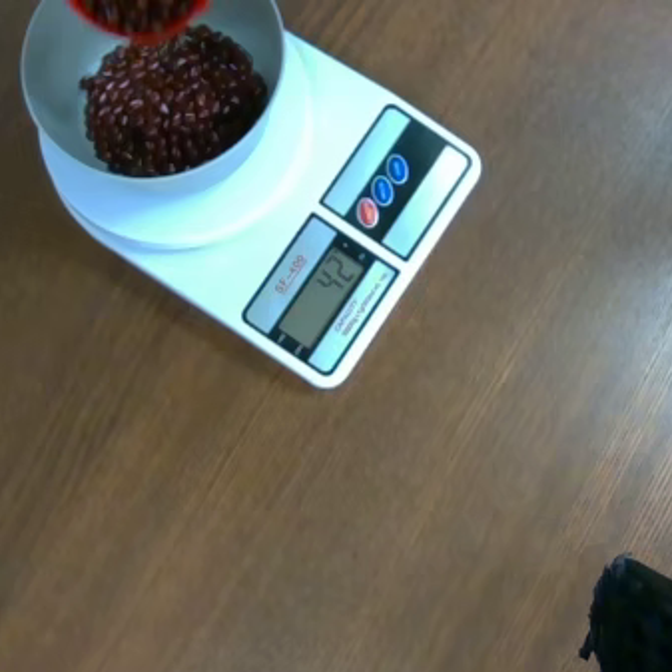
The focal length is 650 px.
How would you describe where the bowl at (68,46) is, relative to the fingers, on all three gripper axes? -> 0.115 metres to the left, then 0.071 metres up, then 0.280 metres forward
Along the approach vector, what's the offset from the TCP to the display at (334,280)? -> about 0.251 metres
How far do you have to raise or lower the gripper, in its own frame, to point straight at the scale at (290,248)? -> 0.024 metres down
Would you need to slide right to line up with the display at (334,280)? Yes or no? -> yes
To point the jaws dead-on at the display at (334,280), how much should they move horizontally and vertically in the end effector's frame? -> 0.017 metres to the right, then 0.039 metres down
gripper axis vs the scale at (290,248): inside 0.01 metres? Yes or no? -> no
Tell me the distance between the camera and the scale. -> about 0.337 metres
